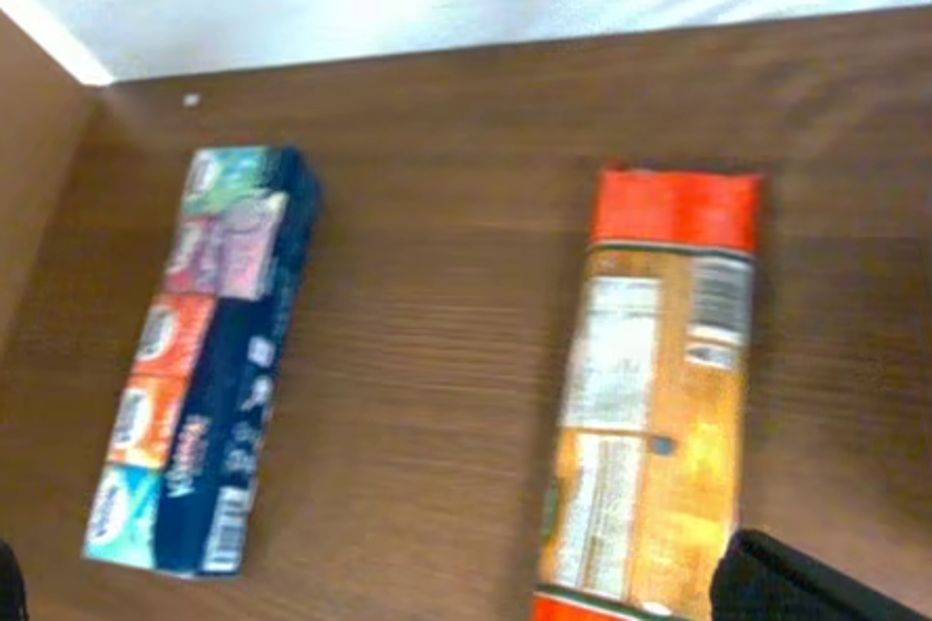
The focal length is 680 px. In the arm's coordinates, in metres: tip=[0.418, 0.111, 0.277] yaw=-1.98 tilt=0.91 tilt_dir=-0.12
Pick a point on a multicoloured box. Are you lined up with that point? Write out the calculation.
Multicoloured box: pixel (208, 363)
Where the gripper would land if lowered vertically: (569, 610)
Gap right in the picture ≈ -0.185 m
Gap up in the picture ≈ 0.131 m
Picture right, in the arm's axes = (cos(yaw), sin(yaw)) = (cos(-1.98), sin(-1.98)) = (-0.398, -0.917)
Picture up, in the arm's axes = (-sin(yaw), cos(yaw)) = (0.917, -0.398)
Move = gap right × picture right + gap up × picture up = -0.185 × (-0.398, -0.917) + 0.131 × (0.917, -0.398) = (0.194, 0.118) m
Target = tip + move = (0.418, 0.111) + (0.194, 0.118) = (0.612, 0.229) m
Distance to move = √(0.194² + 0.118²) = 0.227 m
Lined up (within 0.02 m)? 0.227 ≥ 0.02, so no
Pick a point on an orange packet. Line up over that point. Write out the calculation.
Orange packet: pixel (676, 458)
Where the gripper would land if lowered vertically: (569, 610)
Gap right in the picture ≈ 0.055 m
Gap up in the picture ≈ 0.066 m
Picture right, in the arm's axes = (cos(yaw), sin(yaw)) = (cos(-1.98), sin(-1.98)) = (-0.398, -0.917)
Picture up, in the arm's axes = (-sin(yaw), cos(yaw)) = (0.917, -0.398)
Move = gap right × picture right + gap up × picture up = 0.055 × (-0.398, -0.917) + 0.066 × (0.917, -0.398) = (0.039, -0.077) m
Target = tip + move = (0.418, 0.111) + (0.039, -0.077) = (0.457, 0.034) m
Distance to move = √(0.039² + (-0.077)²) = 0.086 m
Already lined up (within 0.02 m)? 0.086 ≥ 0.02, so no
